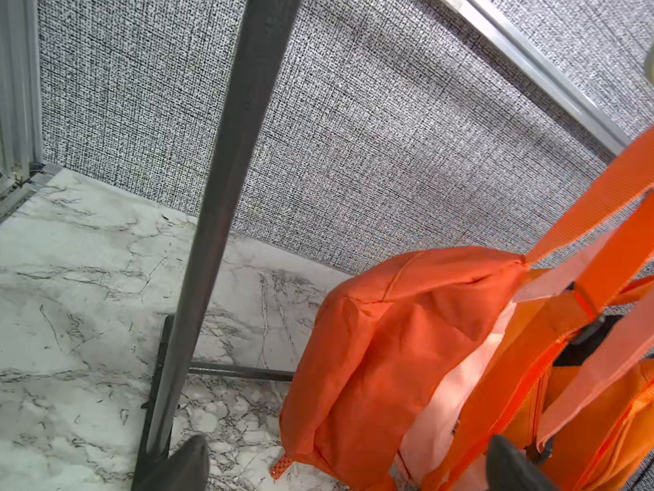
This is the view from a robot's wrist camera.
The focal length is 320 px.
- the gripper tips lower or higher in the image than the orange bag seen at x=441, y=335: lower
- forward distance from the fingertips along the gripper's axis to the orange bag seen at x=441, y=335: 0.116 meters
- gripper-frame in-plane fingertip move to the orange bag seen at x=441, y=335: right 0.069 meters; down 0.051 meters
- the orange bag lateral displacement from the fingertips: right 0.069 meters
